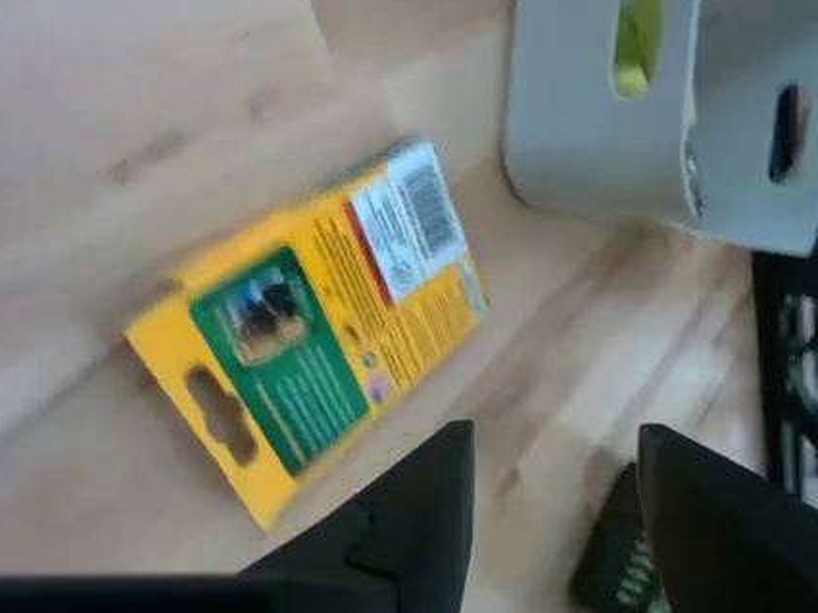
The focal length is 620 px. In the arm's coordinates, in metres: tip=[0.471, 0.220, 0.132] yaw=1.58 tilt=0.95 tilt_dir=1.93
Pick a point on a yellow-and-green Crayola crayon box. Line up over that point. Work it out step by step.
Yellow-and-green Crayola crayon box: pixel (317, 312)
Where the gripper would land: (254, 394)
Error right in the picture ≈ 0.019 m
Error up in the picture ≈ 0.022 m
Picture right, in the arm's axes = (cos(yaw), sin(yaw)) = (cos(1.58), sin(1.58)) = (-0.009, 1.000)
Picture up, in the arm's axes = (-sin(yaw), cos(yaw)) = (-1.000, -0.009)
Move = error right × picture right + error up × picture up = 0.019 × (-0.009, 1.000) + 0.022 × (-1.000, -0.009) = (-0.022, 0.019) m
Target = tip + move = (0.471, 0.220) + (-0.022, 0.019) = (0.449, 0.239) m
Distance to move = √((-0.022)² + 0.019²) = 0.029 m
Lined up before the move (within 0.02 m)? 0.029 ≥ 0.02, so no
